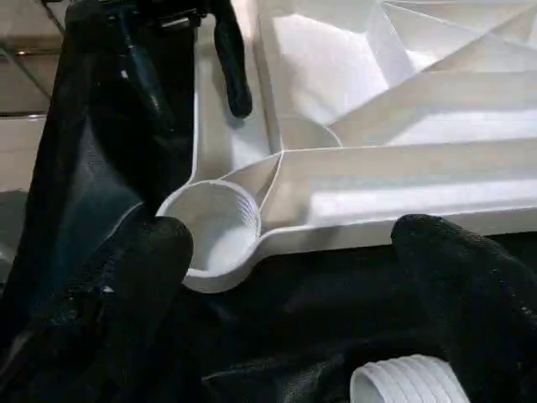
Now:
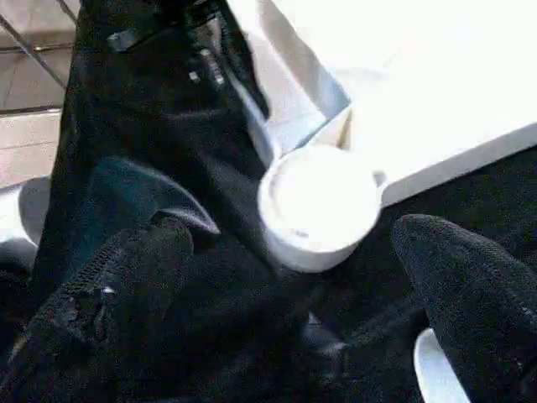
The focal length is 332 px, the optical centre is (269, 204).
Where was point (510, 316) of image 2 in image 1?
on the gripper
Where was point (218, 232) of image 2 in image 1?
hidden
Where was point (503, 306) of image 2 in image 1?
on the gripper
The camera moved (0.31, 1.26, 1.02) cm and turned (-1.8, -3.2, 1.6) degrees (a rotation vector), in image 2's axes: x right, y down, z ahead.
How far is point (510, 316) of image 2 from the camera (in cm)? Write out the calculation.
In image 1: it moves with the camera, so can't triangulate
Estimated depth ≈ 6.2 cm
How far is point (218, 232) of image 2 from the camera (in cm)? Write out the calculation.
In image 1: hidden, so can't triangulate
Estimated depth ≈ 19.1 cm
